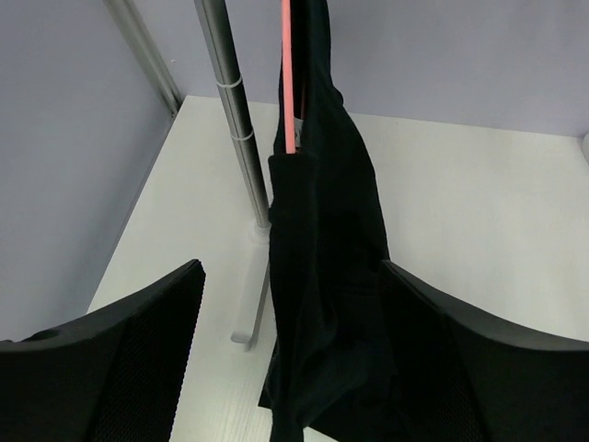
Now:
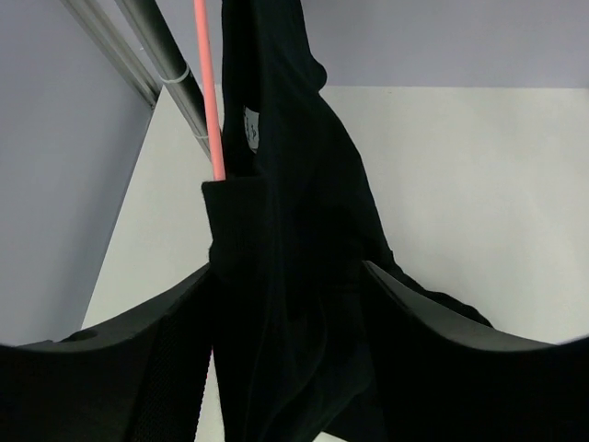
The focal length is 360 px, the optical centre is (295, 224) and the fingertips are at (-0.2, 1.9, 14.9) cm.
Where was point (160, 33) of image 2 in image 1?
[226, 40]
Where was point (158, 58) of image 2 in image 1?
[220, 63]
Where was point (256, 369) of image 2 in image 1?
[303, 305]
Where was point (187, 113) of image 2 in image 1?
[230, 115]
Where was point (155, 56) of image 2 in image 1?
[218, 60]
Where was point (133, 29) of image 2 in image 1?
[205, 33]
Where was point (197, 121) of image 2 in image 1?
[238, 123]
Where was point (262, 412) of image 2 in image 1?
[302, 344]
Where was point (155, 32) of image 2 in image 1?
[223, 39]
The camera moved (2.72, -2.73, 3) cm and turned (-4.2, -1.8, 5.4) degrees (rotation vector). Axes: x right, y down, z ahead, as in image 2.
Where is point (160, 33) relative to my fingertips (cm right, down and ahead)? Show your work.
Same point in image 1: (226, 40)
Lens distortion: small
Corrected for the turn = (226, 40) rotated by (4.2, 1.8, -5.4) degrees = (216, 14)
Shift in x = 216 - 160 = 56 px
Pixels from centre = 216 - 295 = -79 px
Depth = (focal length × move right - pixels from centre × move ahead) / shift = (360 × 2.72 - (-79) × 3) / 56 = (979.2 - (-237)) / 56 = 1216.2 / 56 = 21.7 cm
Right of the camera ≈ -8.3 cm
Down from the camera ≈ -11.6 cm
From the fingertips = (right, down, depth) - fingertips = (-8.3, -11.6, 21.7) - (-0.2, 1.9, 14.9) = (-8.1, -13.5, 6.8) cm
Between the fingers? no
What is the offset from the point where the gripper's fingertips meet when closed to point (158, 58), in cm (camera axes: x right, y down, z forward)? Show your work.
Same point in image 1: (220, 63)
Lens distortion: small
Corrected for the turn = (220, 63) rotated by (4.2, 1.8, -5.4) degrees = (213, 39)
Shift in x = 213 - 158 = 55 px
Pixels from centre = 213 - 295 = -82 px
Depth = (focal length × move right - pixels from centre × move ahead) / shift = (360 × 2.72 - (-82) × 3) / 55 = (979.2 - (-246)) / 55 = 1225.2 / 55 = 22.3 cm
Right of the camera ≈ -8.6 cm
Down from the camera ≈ -10.3 cm
From the fingertips = (right, down, depth) - fingertips = (-8.6, -10.3, 22.3) - (-0.2, 1.9, 14.9) = (-8.4, -12.2, 7.4) cm
Between the fingers? no
